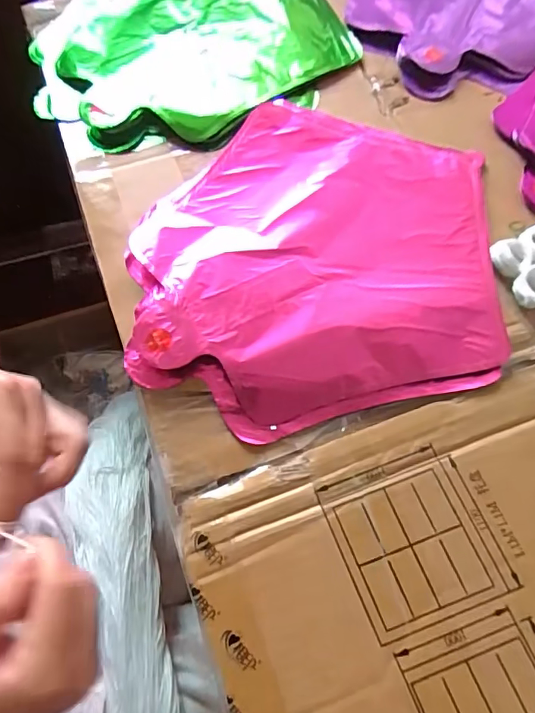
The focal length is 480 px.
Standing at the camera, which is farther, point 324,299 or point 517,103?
point 517,103

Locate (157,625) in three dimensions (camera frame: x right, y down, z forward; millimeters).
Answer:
(-93, 224, 383)

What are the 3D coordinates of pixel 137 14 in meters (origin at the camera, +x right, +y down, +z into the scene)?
(-0.118, -0.304, 0.426)

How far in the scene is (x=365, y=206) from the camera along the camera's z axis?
346mm

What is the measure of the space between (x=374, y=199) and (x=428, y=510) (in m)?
0.211

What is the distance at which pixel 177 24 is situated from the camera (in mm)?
427

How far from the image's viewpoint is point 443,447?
28.6 cm

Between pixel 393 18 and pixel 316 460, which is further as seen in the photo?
pixel 393 18

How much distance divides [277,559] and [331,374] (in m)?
0.110

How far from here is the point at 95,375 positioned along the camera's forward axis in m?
0.825

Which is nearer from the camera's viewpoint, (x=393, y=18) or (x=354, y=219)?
(x=354, y=219)

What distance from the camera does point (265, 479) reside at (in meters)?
0.273

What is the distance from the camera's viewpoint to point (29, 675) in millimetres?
180

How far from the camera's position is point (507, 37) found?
17.37 inches

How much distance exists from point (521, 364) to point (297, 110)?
250 millimetres

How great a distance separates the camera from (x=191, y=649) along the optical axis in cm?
40.2

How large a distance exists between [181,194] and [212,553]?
241 mm

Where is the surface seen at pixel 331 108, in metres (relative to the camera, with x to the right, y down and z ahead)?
(0.049, -0.199, 0.398)

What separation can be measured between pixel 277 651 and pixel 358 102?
1.283ft

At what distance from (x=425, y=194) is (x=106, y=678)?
437 mm

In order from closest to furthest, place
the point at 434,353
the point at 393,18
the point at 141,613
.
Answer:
the point at 434,353
the point at 141,613
the point at 393,18

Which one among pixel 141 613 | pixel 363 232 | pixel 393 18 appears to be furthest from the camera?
pixel 393 18

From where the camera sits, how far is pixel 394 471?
0.279 m
